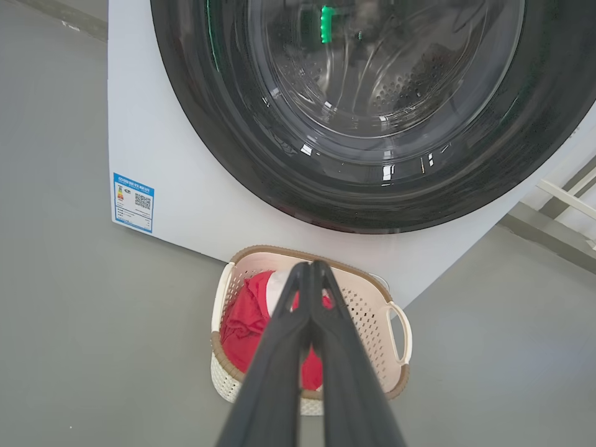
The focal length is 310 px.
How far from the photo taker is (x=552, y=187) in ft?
3.698

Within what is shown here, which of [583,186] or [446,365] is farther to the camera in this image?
[583,186]

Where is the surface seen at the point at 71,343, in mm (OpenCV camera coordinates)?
(-303, 161, 420)

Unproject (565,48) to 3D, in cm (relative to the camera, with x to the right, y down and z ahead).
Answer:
(25.5, -16.7, 25.9)

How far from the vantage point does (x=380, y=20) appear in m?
0.310

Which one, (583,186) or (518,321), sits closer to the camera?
(518,321)

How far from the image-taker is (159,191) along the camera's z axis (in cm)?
48.0

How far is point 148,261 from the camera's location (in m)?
0.543

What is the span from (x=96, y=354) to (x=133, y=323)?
5.8 cm

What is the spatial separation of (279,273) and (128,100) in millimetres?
296

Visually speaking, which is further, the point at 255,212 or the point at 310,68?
the point at 255,212

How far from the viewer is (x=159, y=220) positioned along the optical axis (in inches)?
20.64

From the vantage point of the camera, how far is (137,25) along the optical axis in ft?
1.053

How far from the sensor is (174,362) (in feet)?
1.465

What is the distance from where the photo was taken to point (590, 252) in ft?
3.781

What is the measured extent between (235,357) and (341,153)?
1.021ft

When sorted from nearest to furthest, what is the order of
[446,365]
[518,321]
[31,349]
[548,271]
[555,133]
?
1. [555,133]
2. [31,349]
3. [446,365]
4. [518,321]
5. [548,271]

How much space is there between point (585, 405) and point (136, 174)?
42.36 inches

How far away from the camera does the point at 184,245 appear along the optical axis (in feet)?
1.844

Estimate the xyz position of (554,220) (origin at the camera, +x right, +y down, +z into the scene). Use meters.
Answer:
(1.129, -0.013, 1.242)

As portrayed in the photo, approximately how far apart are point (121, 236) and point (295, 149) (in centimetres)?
37.3

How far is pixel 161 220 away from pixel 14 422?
304 mm

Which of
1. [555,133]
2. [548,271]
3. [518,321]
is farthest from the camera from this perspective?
[548,271]
